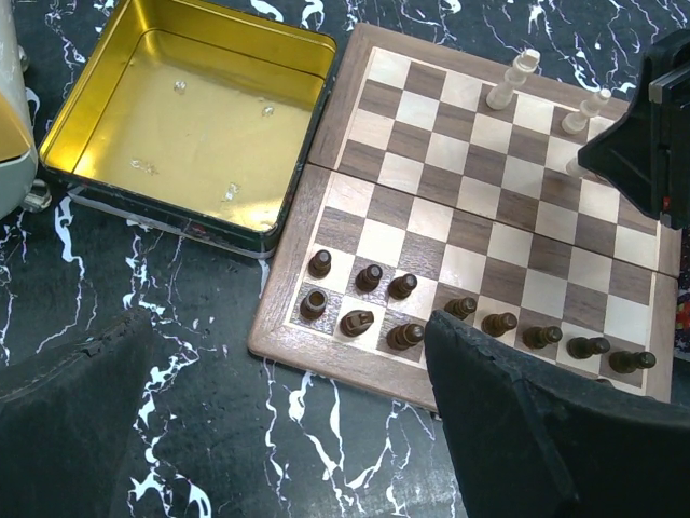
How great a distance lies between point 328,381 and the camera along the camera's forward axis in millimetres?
330

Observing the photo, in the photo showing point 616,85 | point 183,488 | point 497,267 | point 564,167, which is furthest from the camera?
point 616,85

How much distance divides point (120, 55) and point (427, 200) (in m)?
0.269

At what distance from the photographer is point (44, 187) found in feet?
1.049

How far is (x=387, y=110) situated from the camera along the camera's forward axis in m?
0.373

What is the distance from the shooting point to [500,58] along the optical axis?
1.437 feet

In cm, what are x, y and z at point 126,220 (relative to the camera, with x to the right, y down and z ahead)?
(-16.6, -2.9, 33.9)

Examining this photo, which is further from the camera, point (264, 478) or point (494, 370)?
point (264, 478)

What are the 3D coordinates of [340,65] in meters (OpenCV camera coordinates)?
(-0.005, -0.157, 0.380)

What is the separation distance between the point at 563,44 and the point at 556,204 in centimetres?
18.2

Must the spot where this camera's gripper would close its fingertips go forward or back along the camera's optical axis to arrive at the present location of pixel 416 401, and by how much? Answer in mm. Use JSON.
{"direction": "forward", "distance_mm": 166}

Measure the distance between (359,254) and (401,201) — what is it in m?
0.053

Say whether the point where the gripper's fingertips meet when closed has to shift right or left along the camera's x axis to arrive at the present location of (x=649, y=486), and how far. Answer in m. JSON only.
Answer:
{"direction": "right", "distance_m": 0.056}

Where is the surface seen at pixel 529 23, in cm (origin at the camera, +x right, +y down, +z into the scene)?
(17.2, -22.1, 45.6)

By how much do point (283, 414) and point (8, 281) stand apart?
0.221 metres

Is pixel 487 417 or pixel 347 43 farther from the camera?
pixel 347 43

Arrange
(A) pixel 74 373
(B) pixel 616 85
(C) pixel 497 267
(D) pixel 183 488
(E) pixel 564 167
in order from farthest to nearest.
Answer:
1. (B) pixel 616 85
2. (E) pixel 564 167
3. (C) pixel 497 267
4. (D) pixel 183 488
5. (A) pixel 74 373

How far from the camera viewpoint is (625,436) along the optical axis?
6.4 cm

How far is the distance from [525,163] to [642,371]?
16.9cm

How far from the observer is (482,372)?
0.108 m

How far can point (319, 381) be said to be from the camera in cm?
32.9

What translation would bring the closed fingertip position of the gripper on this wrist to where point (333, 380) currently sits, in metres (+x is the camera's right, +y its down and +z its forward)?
(0.010, 0.067, 0.182)

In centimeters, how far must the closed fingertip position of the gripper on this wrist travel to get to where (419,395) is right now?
19.3

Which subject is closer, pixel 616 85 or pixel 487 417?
pixel 487 417

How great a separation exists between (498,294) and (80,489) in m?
0.300

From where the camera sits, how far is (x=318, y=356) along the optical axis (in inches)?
12.19

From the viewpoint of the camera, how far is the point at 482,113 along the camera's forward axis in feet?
1.268
